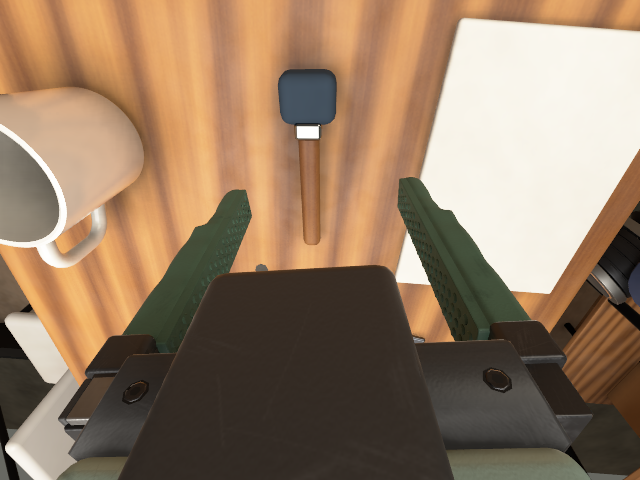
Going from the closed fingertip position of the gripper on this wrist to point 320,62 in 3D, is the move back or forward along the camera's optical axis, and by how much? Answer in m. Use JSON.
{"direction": "forward", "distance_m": 0.051}

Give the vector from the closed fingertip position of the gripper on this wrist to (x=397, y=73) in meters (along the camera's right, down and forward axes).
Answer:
(0.054, -0.096, 0.053)

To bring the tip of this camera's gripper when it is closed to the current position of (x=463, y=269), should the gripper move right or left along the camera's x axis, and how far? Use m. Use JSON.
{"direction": "right", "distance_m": 0.043}

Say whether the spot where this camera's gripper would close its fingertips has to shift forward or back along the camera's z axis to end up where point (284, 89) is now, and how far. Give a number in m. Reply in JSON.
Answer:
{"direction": "forward", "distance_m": 0.036}

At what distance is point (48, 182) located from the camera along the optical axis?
0.798 ft

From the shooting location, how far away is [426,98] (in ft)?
0.747

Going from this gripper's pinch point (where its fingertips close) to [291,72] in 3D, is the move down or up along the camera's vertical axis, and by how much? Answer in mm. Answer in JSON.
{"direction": "up", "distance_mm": 88}

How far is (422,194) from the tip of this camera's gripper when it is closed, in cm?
5.3

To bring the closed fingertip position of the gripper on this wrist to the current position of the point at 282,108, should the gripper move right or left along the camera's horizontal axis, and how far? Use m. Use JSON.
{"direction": "left", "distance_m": 0.027}

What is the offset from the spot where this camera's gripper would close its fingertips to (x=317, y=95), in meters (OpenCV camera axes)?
(-0.003, -0.073, 0.037)

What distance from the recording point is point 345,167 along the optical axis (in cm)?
25.8

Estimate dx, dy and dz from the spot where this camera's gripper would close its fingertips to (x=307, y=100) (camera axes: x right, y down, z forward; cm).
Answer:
(-1.0, -7.1, 3.9)

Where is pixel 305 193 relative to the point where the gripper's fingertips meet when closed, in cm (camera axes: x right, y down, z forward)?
(-1.3, -1.5, 8.6)

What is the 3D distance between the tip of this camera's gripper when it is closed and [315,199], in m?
0.090

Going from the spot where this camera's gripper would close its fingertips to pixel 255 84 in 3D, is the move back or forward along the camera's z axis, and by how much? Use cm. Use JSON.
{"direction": "forward", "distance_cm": 6.0}

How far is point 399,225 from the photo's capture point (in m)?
0.285

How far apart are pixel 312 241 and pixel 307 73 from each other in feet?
0.452

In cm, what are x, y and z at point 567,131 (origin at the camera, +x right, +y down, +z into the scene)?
(18.4, -8.1, 22.8)
